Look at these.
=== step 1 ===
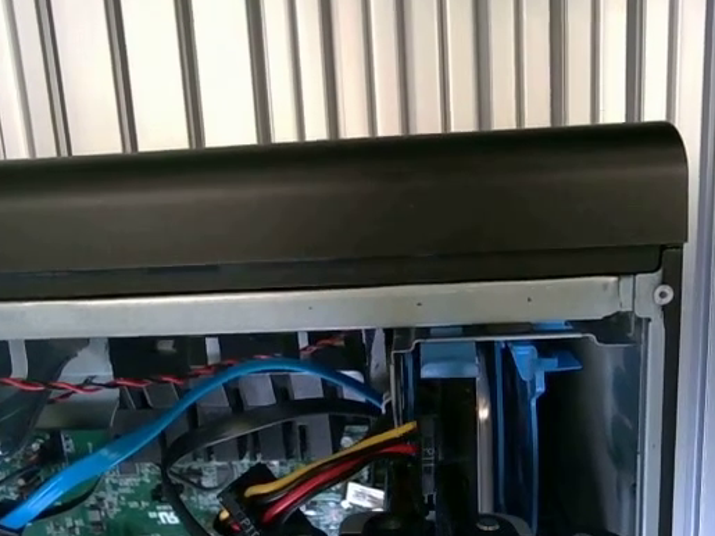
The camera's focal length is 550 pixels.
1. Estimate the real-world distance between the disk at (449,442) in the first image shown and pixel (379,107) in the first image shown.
Just about 197 millimetres.
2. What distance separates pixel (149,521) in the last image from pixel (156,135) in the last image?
227 millimetres
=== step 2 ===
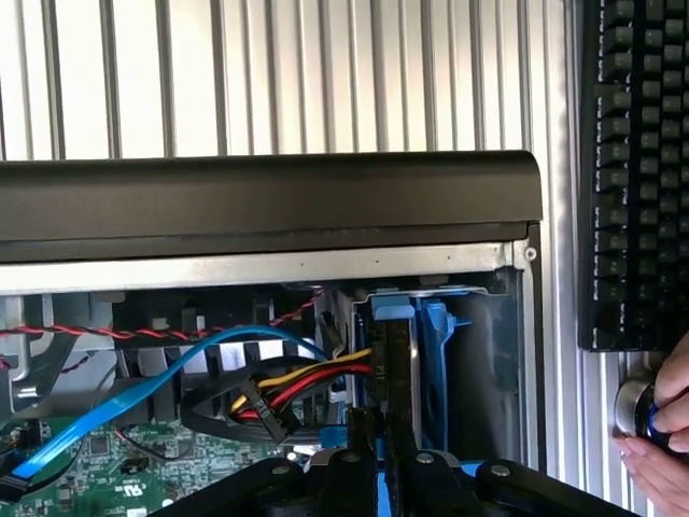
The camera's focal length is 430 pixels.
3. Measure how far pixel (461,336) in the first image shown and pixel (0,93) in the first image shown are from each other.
Just about 311 millimetres.
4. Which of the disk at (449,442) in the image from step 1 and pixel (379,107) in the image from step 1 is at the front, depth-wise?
The disk at (449,442) in the image from step 1 is closer.
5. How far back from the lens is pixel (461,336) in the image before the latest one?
The depth is 155 millimetres.
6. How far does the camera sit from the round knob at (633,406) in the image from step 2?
I'd say 339 millimetres.
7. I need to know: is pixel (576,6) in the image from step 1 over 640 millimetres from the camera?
no
